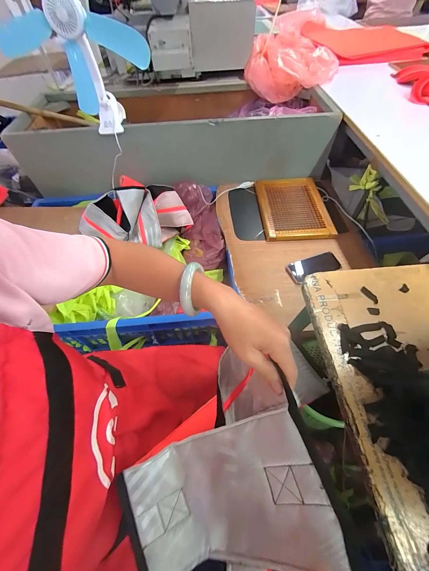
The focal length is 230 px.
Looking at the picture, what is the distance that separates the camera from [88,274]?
0.306m

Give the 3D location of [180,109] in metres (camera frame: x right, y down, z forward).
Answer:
(-0.154, -0.789, 1.050)

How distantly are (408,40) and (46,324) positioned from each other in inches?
74.57

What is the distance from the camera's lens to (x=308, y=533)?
22.3 centimetres

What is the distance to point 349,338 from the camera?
369 mm

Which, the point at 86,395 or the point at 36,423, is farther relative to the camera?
the point at 86,395

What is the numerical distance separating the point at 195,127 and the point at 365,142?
0.552 metres

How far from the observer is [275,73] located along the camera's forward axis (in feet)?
3.039

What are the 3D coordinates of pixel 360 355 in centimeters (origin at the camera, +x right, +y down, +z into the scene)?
(21.9, 10.5, 35.2)

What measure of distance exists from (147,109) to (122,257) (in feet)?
3.520

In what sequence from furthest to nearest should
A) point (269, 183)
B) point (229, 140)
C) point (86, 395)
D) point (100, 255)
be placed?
point (269, 183) → point (229, 140) → point (100, 255) → point (86, 395)

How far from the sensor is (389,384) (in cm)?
32.3

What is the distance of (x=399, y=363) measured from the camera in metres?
0.343

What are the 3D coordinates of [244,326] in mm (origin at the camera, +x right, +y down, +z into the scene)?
(34, 47, 267)

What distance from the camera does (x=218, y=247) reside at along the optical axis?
0.847 m

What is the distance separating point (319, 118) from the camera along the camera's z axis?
0.793 meters

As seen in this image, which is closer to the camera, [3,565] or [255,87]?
[3,565]

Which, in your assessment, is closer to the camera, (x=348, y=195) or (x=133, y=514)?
(x=133, y=514)

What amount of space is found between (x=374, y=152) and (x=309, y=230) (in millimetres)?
282

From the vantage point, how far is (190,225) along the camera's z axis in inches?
36.92

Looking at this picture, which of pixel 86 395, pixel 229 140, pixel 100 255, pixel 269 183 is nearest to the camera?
pixel 86 395

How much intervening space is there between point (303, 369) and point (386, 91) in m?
1.268

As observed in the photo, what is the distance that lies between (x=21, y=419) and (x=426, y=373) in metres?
0.487
